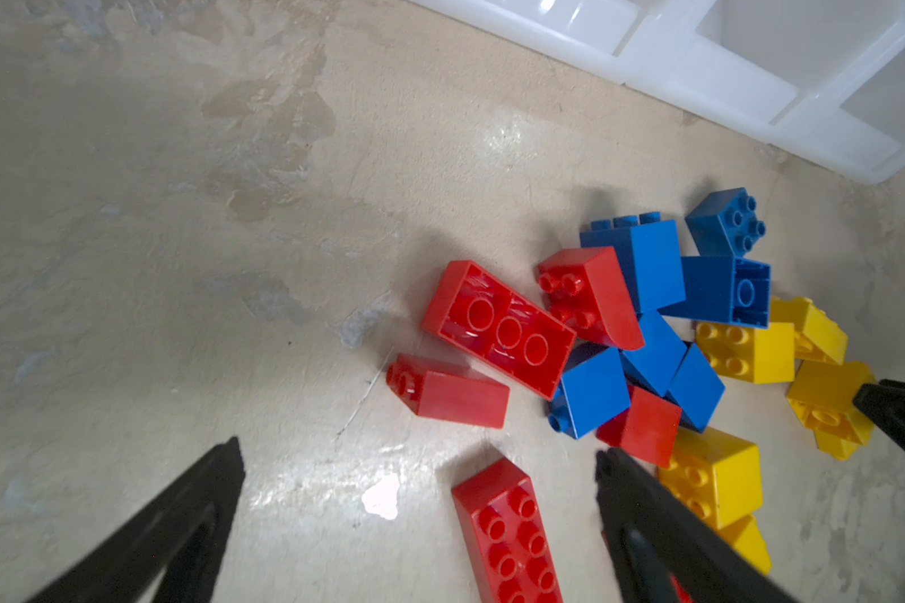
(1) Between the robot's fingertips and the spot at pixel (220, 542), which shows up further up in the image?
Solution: the robot's fingertips
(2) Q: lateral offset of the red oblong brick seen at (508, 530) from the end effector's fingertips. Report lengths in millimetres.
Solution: right: 38 mm
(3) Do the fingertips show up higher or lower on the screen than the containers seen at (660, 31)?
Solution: lower
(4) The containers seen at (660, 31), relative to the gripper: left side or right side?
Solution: right
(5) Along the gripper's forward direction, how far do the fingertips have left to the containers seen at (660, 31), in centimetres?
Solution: 12.9 cm
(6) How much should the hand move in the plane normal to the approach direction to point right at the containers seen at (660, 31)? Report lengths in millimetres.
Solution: right: 108 mm and up: 95 mm
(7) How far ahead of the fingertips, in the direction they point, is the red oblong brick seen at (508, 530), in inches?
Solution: 1.4 in
